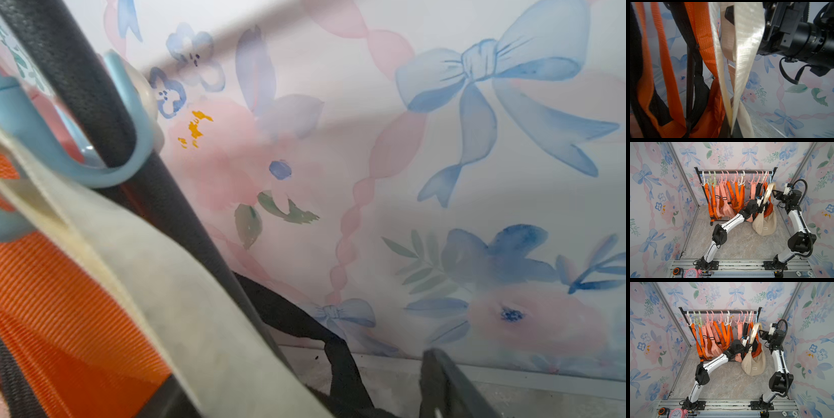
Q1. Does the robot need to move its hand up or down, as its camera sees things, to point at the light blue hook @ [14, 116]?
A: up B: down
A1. A

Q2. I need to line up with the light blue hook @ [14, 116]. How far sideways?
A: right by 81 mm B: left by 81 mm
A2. B

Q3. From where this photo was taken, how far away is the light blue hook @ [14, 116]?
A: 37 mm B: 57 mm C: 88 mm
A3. C

